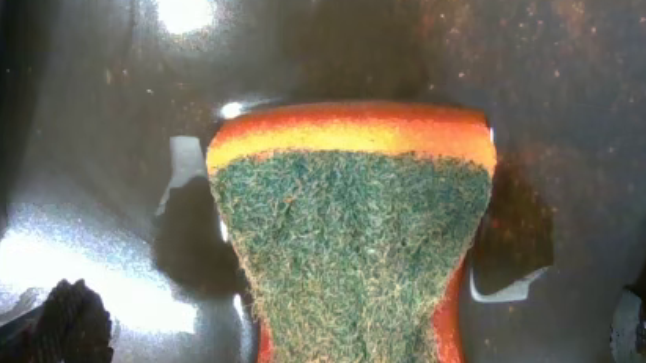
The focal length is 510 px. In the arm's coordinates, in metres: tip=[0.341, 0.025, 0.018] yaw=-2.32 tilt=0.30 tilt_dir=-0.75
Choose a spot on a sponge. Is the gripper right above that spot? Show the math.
Sponge: pixel (352, 181)
Spot straight below the gripper: (355, 313)
Offset right in the image ≈ 0.000 m
Offset up in the image ≈ 0.025 m
Image right, in the arm's axes = (cos(yaw), sin(yaw)) = (cos(-2.32), sin(-2.32)) = (-0.681, -0.732)
Image up, in the arm's axes = (-sin(yaw), cos(yaw)) = (0.732, -0.681)
Move = offset right × image right + offset up × image up = 0.000 × (-0.681, -0.732) + 0.025 × (0.732, -0.681) = (0.018, -0.017) m
New position = tip + move = (0.341, 0.025) + (0.018, -0.017) = (0.359, 0.008) m
Length of the move = √(0.018² + (-0.017)²) = 0.025 m
Lined up (within 0.02 m)? 0.025 ≥ 0.02, so no
